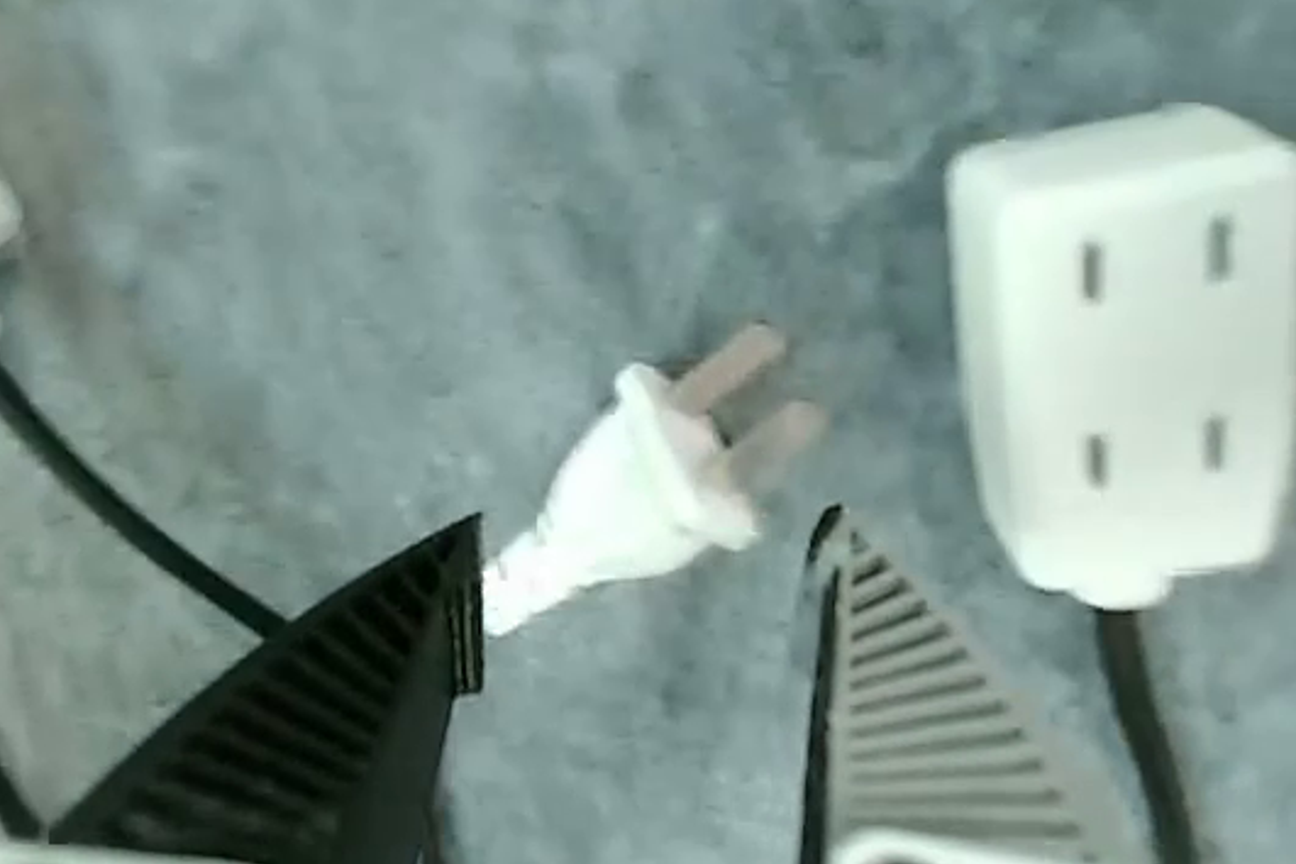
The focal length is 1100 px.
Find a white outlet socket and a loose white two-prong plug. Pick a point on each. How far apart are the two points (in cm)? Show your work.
White outlet socket: at (1126, 347), depth ≈ 11.0 cm
Loose white two-prong plug: at (679, 474), depth ≈ 12.7 cm
Gap in the image plane ≈ 4.4 cm
Depth gap = 12.7 - 11.0 = 1.7 cm
Total distance = √(gap in the image plane² + depth gap²) = √(4.4² + 1.7²) = 4.7 cm
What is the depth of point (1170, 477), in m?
0.115
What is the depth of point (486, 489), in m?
0.148
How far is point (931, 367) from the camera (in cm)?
13.3
